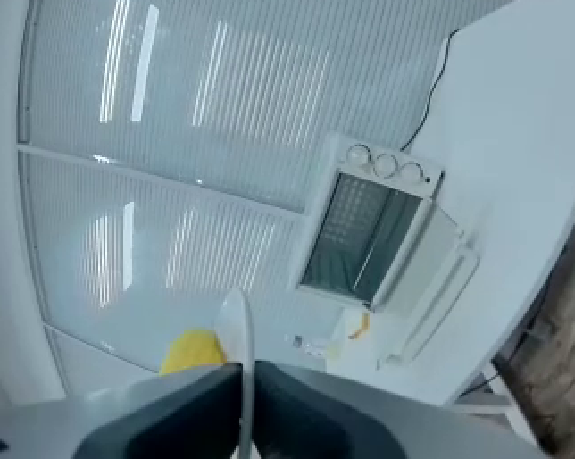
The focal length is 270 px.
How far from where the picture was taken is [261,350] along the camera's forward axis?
3.739 ft

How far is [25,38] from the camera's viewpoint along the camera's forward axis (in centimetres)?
66.9

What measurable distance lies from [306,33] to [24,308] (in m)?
2.031

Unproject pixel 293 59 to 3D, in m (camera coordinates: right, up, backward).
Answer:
(0.032, 0.515, -0.747)

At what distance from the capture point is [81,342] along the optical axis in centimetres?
122.2

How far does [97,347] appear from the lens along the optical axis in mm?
1226

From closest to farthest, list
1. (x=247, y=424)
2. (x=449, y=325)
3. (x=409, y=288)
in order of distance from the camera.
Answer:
1. (x=247, y=424)
2. (x=449, y=325)
3. (x=409, y=288)

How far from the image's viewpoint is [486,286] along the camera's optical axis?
1.258ft

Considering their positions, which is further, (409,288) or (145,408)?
(409,288)

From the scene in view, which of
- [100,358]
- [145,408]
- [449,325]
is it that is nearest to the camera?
[145,408]

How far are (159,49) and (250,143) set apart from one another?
17.74 inches

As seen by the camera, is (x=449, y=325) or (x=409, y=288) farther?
(x=409, y=288)

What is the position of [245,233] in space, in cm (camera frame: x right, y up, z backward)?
(-14.7, -1.3, -94.4)

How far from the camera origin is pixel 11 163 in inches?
33.33

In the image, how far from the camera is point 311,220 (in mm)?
644

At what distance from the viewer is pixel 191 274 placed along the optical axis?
3.336 ft

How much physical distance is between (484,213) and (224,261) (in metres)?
0.820

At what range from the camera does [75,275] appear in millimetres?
1060

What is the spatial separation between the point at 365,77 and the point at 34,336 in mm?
2257

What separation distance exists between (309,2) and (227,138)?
19.68 inches

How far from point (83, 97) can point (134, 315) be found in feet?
3.219

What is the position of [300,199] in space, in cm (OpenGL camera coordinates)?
(4.6, 10.1, -89.8)

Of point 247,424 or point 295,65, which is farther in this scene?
point 295,65
